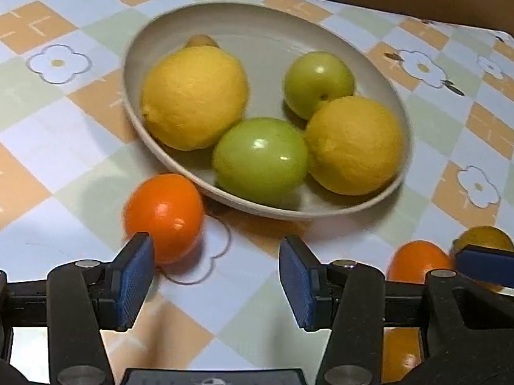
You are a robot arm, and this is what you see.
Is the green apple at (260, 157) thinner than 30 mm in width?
No
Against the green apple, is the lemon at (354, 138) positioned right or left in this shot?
Right
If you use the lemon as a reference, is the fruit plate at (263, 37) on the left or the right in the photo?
Left
